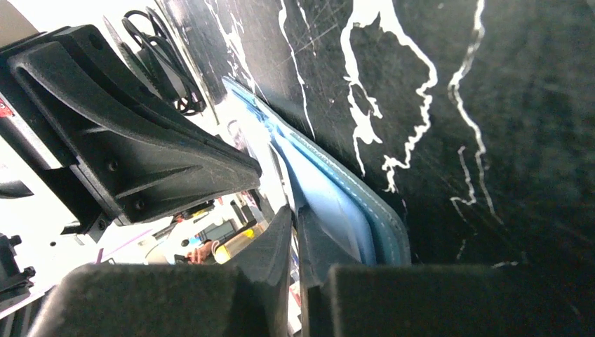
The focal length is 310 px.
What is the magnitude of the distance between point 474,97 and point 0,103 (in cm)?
16.8

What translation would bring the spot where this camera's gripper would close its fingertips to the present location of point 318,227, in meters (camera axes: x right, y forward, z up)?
(0.010, -0.037, -0.001)

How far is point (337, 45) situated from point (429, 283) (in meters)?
0.05

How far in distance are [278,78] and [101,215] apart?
13.7cm

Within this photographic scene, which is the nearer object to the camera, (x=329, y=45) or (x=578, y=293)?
(x=578, y=293)

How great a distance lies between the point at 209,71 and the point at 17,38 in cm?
12.6

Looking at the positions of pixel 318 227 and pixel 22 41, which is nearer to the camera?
pixel 318 227

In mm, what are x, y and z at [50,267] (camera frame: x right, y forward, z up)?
(-338, 410, -131)

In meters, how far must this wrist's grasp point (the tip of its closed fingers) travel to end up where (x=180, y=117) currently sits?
0.09

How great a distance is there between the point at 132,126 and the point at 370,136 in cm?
12.7

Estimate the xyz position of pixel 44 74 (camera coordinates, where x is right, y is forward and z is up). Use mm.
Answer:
(-106, 125, 41)

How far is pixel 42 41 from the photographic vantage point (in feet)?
0.46

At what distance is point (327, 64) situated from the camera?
0.233 ft

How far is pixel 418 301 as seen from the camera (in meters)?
0.03

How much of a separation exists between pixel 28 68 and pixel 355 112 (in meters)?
0.14

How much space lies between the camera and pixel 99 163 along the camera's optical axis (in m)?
0.16

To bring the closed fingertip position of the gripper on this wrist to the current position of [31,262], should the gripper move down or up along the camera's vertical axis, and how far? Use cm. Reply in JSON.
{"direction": "down", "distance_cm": 10.0}

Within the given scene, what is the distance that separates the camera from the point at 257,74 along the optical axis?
12.9cm

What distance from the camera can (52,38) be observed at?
0.14 metres

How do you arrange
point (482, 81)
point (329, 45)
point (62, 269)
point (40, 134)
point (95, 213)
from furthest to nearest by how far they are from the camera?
1. point (62, 269)
2. point (95, 213)
3. point (40, 134)
4. point (329, 45)
5. point (482, 81)

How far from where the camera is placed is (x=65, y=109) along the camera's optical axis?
0.14 m

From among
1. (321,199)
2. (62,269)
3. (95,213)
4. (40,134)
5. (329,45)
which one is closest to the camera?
(329,45)

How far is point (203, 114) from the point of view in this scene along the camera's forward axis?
465mm

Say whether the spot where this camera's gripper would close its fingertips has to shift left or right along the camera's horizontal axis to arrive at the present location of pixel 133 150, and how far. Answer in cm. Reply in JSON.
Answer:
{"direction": "left", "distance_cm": 8.8}

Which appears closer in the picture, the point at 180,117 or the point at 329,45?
the point at 329,45

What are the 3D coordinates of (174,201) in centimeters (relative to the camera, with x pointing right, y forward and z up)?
(-7.6, 18.7, -1.8)

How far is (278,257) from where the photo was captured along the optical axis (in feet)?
0.28
